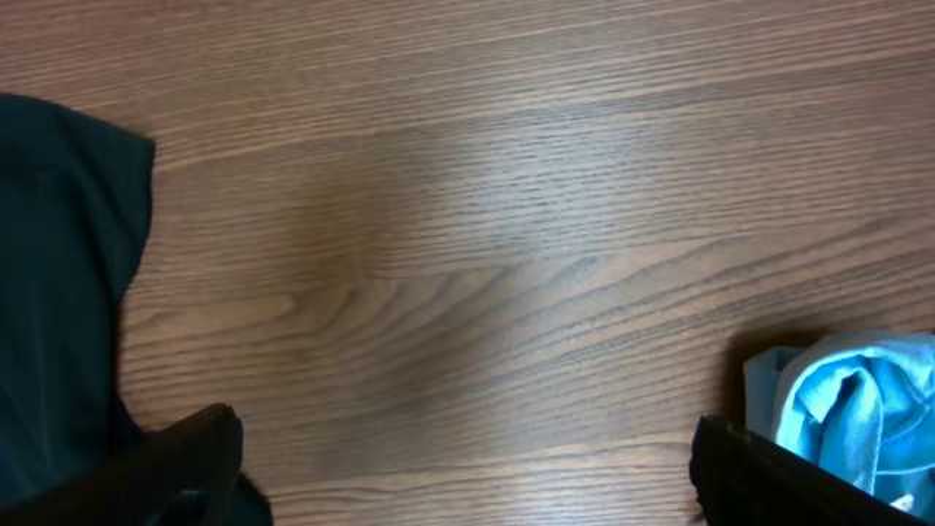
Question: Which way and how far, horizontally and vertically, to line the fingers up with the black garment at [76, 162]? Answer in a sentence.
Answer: Move 23 cm to the left and 1 cm up.

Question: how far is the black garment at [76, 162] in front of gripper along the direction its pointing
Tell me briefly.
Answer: About 20 cm along the axis.

